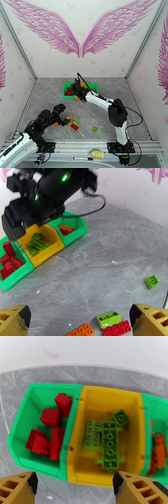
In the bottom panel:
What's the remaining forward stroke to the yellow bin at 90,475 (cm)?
Still 6 centimeters.
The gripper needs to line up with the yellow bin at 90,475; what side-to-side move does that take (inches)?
Probably 1 inch to the right.
